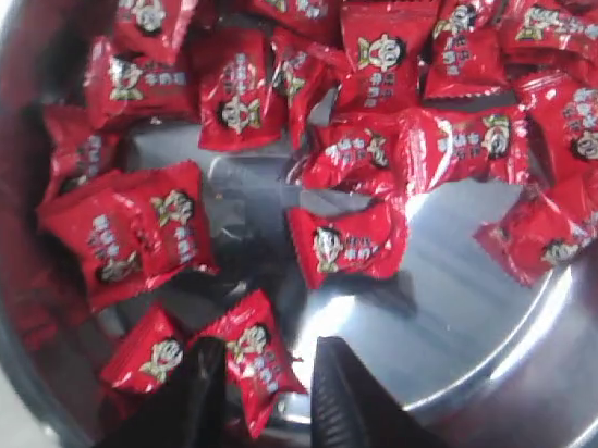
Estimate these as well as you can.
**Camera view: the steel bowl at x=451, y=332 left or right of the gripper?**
Confirmed: right.

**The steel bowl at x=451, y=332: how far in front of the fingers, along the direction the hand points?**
3 in forward.

